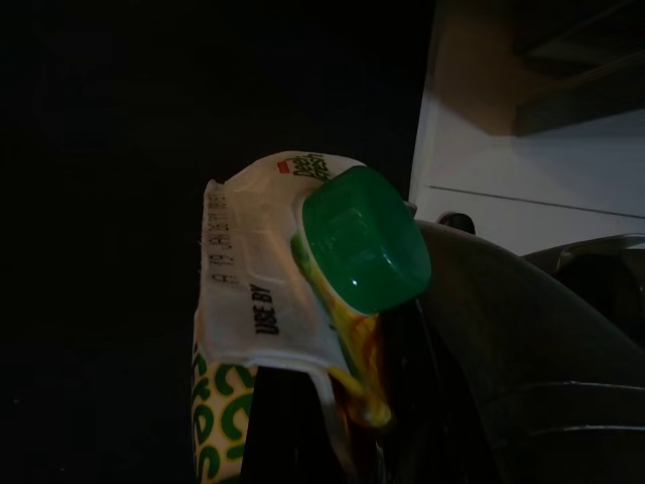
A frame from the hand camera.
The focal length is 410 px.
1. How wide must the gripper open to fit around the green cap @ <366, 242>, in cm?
1.9 centimetres
